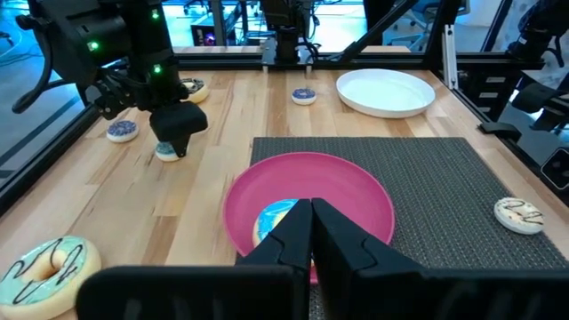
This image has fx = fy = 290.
Between the spot at (406, 28) and the spot at (62, 117), the one lying at greater depth is the spot at (406, 28).
From the lens, the spot at (172, 196) is about 15.1 inches away.
The distance from the camera to the spot at (143, 213) is 14.2 inches.
